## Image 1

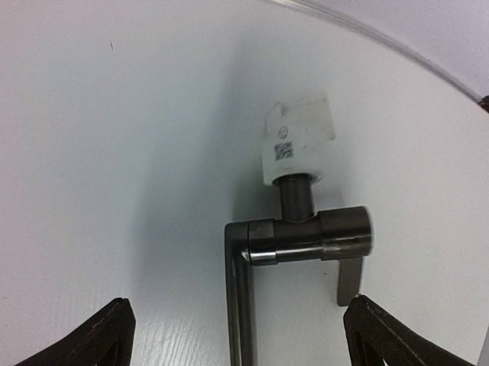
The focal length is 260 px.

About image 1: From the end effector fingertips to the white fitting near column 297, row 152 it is 3.4 in.
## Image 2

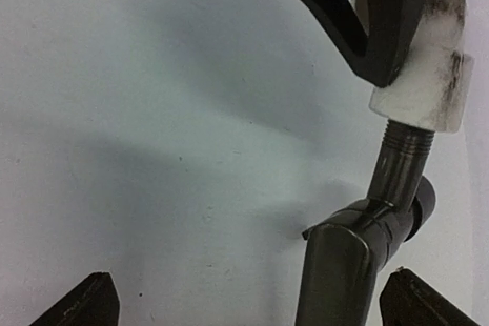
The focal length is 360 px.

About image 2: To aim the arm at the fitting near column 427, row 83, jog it 2.2 in to the right and 1.9 in up.
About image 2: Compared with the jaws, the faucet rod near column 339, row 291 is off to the right.
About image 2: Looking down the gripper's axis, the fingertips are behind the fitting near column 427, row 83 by 1.6 in.
